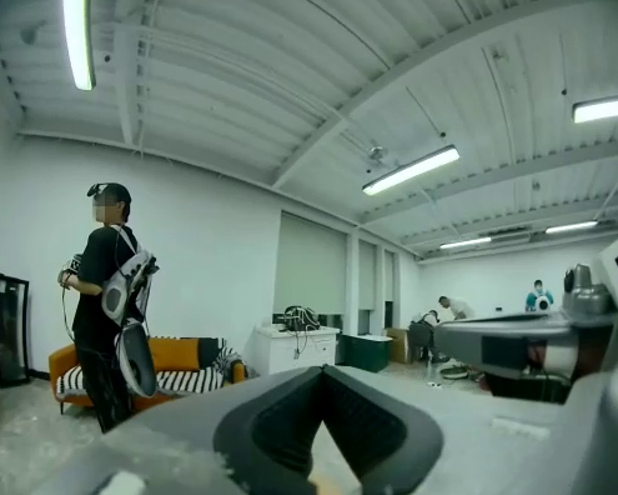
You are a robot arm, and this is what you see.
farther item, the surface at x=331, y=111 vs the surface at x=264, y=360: the surface at x=264, y=360
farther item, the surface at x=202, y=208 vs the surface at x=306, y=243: the surface at x=306, y=243
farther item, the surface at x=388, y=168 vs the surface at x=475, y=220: the surface at x=475, y=220
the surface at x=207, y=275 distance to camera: 2.04 m
